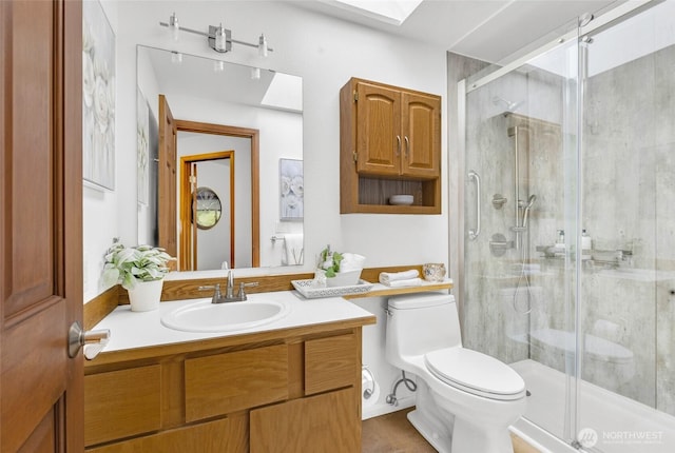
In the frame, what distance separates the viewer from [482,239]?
2.24 metres

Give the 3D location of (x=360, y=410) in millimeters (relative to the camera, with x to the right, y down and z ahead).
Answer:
(91, 737, 1275)

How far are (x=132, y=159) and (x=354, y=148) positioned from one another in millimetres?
1075

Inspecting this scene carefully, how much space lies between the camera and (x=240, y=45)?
1.64 m

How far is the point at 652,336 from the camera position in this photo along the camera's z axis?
181 centimetres

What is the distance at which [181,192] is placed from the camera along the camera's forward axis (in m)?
1.57

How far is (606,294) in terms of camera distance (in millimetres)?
1952

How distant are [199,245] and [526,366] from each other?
2173 millimetres

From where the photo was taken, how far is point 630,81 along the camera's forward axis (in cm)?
188

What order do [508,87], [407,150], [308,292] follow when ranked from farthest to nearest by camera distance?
1. [508,87]
2. [407,150]
3. [308,292]

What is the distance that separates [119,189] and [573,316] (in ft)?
8.34

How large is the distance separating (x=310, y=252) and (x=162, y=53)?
1218 mm

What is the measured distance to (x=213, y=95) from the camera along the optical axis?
1.60 meters

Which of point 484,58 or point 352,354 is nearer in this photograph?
point 352,354

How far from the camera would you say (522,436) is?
174 cm

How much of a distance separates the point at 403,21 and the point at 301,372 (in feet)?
6.40

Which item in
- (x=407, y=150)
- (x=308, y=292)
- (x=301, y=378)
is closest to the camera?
(x=301, y=378)

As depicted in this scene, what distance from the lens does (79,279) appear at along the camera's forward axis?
658 millimetres

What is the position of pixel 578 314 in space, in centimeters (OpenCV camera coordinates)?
(143, 52, 189)

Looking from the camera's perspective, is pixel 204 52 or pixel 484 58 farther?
pixel 484 58

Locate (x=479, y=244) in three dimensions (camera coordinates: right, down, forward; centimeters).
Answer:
(100, 13, 224)

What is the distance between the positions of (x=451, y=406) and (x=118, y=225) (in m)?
1.70

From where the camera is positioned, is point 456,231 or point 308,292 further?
point 456,231
